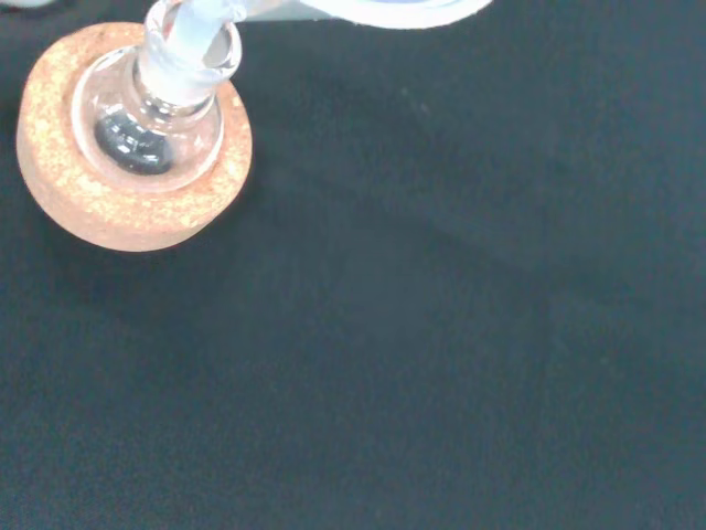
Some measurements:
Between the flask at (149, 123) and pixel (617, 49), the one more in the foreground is the flask at (149, 123).
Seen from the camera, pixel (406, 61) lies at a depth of 345 millimeters.
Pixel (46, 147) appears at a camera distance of 218 millimeters.
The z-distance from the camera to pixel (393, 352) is 304 millimeters.
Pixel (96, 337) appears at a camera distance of 244 millimeters.
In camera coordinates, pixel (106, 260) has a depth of 252 millimeters.
